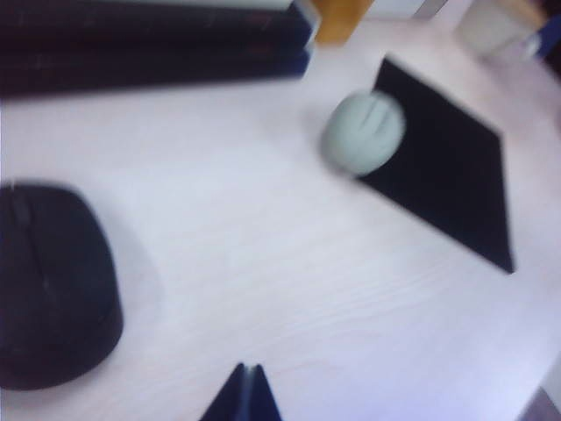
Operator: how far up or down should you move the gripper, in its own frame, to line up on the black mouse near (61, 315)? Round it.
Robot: Go 4 centimeters down.
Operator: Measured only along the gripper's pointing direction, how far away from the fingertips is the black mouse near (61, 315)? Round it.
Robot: 6 centimeters from the fingertips.
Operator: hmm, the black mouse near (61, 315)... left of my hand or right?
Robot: For the black mouse near (61, 315), it's left.
